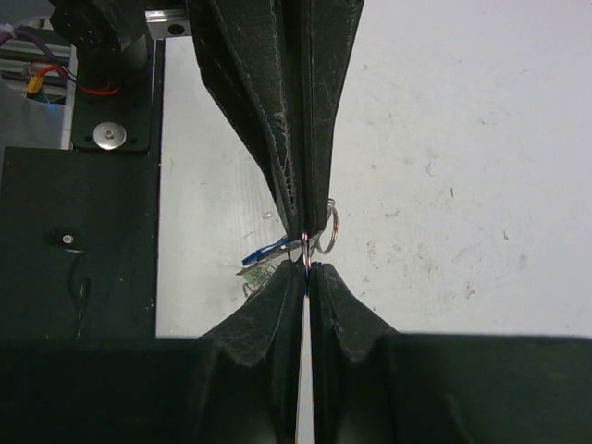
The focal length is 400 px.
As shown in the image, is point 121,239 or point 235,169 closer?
point 121,239

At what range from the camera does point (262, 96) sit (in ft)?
0.383

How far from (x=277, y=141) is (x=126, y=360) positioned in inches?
3.82

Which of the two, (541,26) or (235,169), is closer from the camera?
(235,169)

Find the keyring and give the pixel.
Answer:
(329,231)

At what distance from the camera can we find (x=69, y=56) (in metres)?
0.412

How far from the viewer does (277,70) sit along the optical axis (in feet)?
0.378

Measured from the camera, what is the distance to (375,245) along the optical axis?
45.4cm

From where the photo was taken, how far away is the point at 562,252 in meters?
0.525

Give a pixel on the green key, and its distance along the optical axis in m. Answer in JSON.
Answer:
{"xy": [257, 272], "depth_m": 0.408}

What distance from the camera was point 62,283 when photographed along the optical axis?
361 mm

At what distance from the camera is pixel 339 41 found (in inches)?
4.49

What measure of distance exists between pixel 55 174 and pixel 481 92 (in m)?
0.535

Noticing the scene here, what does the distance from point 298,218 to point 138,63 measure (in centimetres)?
34.2

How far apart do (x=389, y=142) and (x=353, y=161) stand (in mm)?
58

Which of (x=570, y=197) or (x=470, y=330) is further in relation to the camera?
(x=570, y=197)

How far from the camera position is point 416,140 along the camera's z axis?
505 millimetres

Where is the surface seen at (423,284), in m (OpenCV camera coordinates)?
(0.147, 0.072, 0.458)

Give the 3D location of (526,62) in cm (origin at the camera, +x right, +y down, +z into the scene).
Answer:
(35.5, -24.6, 59.6)
